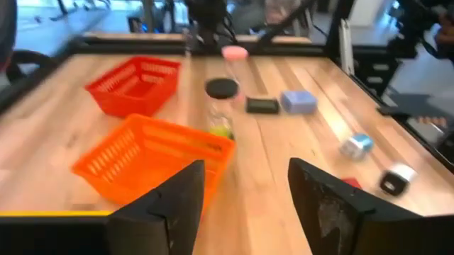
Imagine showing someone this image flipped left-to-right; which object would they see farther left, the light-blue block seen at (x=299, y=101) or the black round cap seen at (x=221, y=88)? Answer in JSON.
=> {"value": "the light-blue block"}
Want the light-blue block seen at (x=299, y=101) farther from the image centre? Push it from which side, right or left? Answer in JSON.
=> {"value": "left"}
